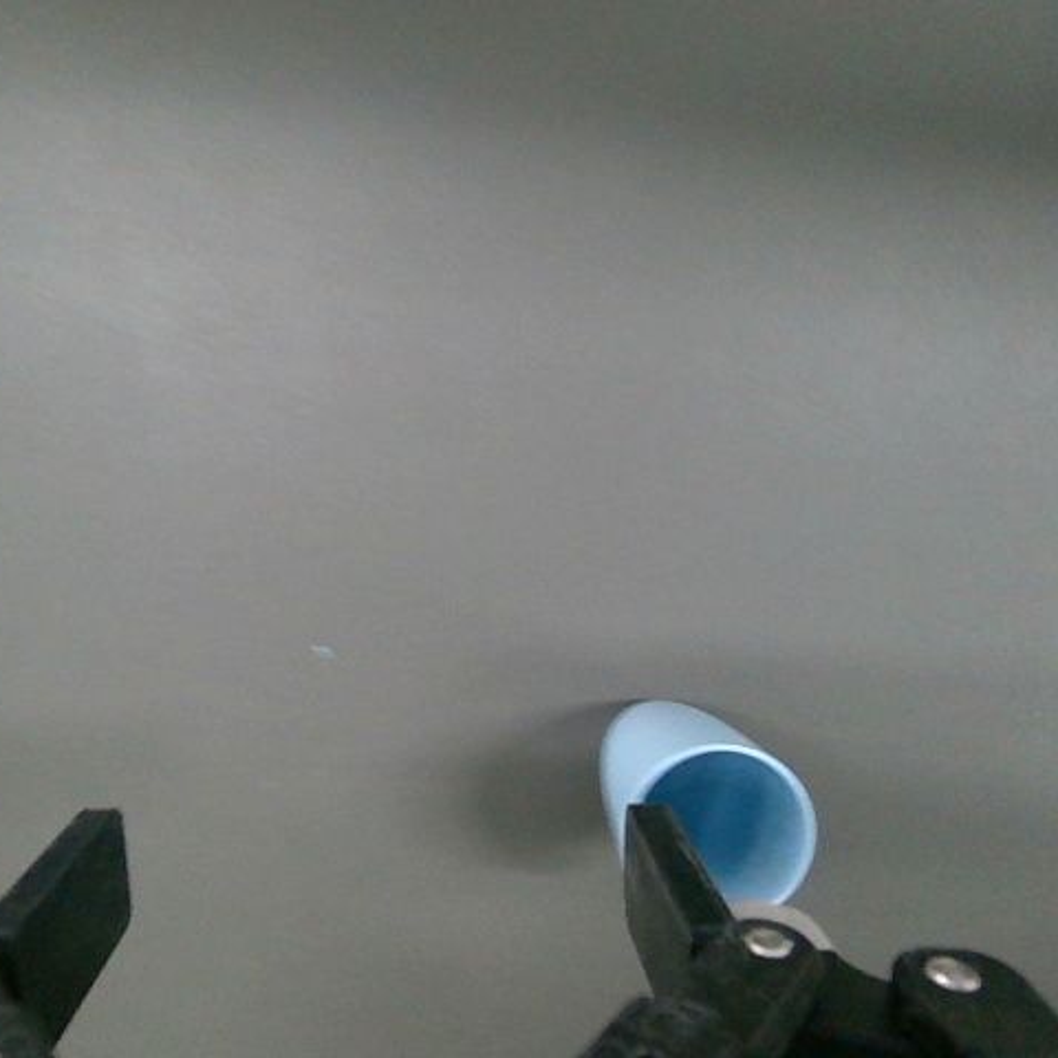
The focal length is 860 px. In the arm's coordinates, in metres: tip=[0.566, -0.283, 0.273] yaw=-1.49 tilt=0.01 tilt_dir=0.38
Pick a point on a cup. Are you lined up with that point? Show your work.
Cup: at (657, 765)
Going straight down, the gripper lands at: (415, 618)
Gap right in the picture ≈ 0.102 m
Gap up in the picture ≈ -0.047 m
Picture right, in the arm's axes = (cos(yaw), sin(yaw)) = (cos(-1.49), sin(-1.49)) = (0.081, -0.997)
Picture up, in the arm's axes = (-sin(yaw), cos(yaw)) = (0.997, 0.081)
Move = gap right × picture right + gap up × picture up = 0.102 × (0.081, -0.997) + (-0.047) × (0.997, 0.081) = (-0.039, -0.106) m
New position = tip + move = (0.566, -0.283) + (-0.039, -0.106) = (0.527, -0.389) m
Distance to move = √((-0.039)² + (-0.106)²) = 0.113 m
Lined up (within 0.02 m)? 0.113 ≥ 0.02, so no
